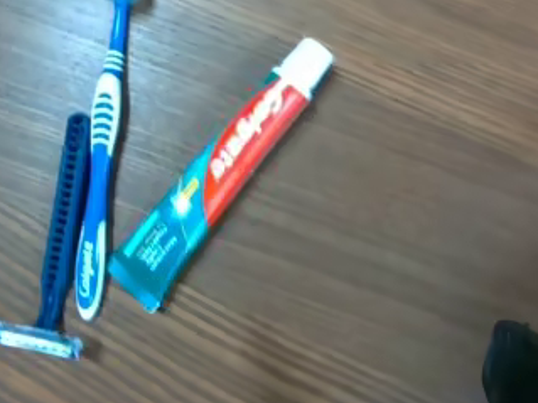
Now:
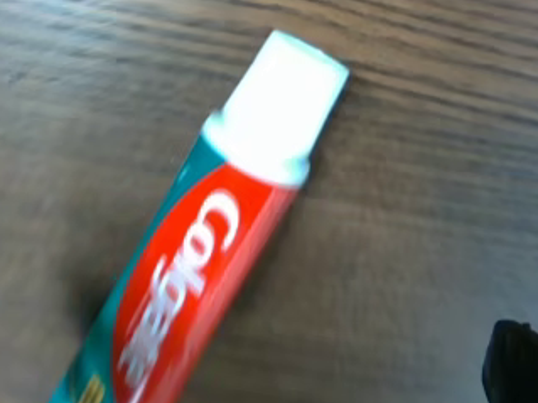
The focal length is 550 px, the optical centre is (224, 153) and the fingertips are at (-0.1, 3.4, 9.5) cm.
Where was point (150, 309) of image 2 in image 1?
[234, 140]
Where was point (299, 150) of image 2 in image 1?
[310, 86]
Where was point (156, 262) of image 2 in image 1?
[242, 119]
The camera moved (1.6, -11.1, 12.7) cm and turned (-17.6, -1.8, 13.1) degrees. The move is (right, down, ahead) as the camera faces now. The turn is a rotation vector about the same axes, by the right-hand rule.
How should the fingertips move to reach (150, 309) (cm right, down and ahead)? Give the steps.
Same point in image 1: (234, 140)
Lens distortion: small
Without the rotation = (234, 140) rotated by (17.6, 1.8, -13.1) degrees = (229, -39)
Disparity in y = -39 - 309 = -348 px
Pixels from centre = -39 - 153 = -192 px
Depth = (focal length × move down - pixels from centre × move ahead) / disparity = (550 × (-11.1) - (-192) × 12.7) / (-348) = (-6105 - (-2438.4)) / (-348) = -3666.6 / (-348) = 10.5 cm
Right of the camera = (x - centre x) × depth / focal length = (150 - 224) × 10.5 / 550 = -1.4 cm
Down from the camera = (y - centre y) × depth / focal length = (309 - 153) × 10.5 / 550 = 3.0 cm
Offset = (right, down, depth) - fingertips = (-1.4, 3.0, 10.5) - (-0.1, 3.4, 9.5) = (-1.3, -0.4, 1.0) cm
If I closed now, would that point be between the fingertips? maybe
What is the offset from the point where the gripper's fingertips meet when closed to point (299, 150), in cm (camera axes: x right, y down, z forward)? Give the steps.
Same point in image 1: (310, 86)
Lens distortion: small
Without the rotation = (310, 86) rotated by (17.6, 1.8, -13.1) degrees = (297, -120)
Disparity in y = -120 - 150 = -270 px
Pixels from centre = -120 - 153 = -273 px
Depth = (focal length × move down - pixels from centre × move ahead) / disparity = (550 × (-11.1) - (-273) × 12.7) / (-270) = (-6105 - (-3467.1)) / (-270) = -2637.9 / (-270) = 9.8 cm
Right of the camera = (x - centre x) × depth / focal length = (299 - 224) × 9.8 / 550 = 1.3 cm
Down from the camera = (y - centre y) × depth / focal length = (150 - 153) × 9.8 / 550 = -0.1 cm
Offset = (right, down, depth) - fingertips = (1.3, -0.1, 9.8) - (-0.1, 3.4, 9.5) = (1.4, -3.5, 0.3) cm
If I closed now, would that point be between the fingertips? no
